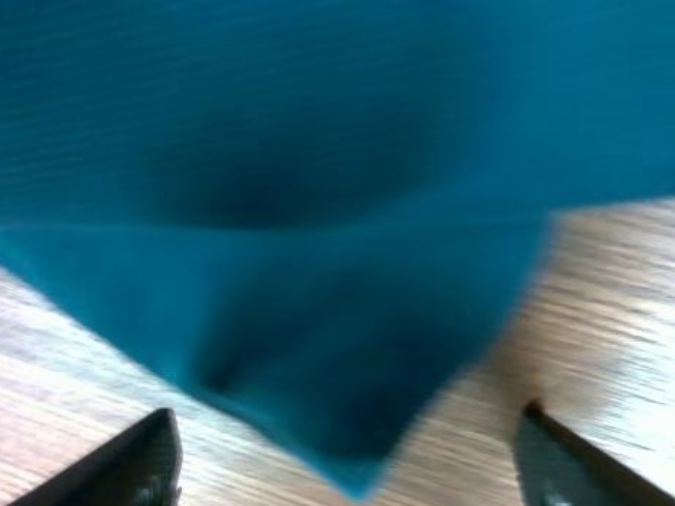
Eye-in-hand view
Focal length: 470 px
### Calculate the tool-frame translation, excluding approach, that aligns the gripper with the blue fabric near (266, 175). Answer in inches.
It's 0.7in left and 1.9in up.

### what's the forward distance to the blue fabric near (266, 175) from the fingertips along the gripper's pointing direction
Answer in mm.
Still 19mm.

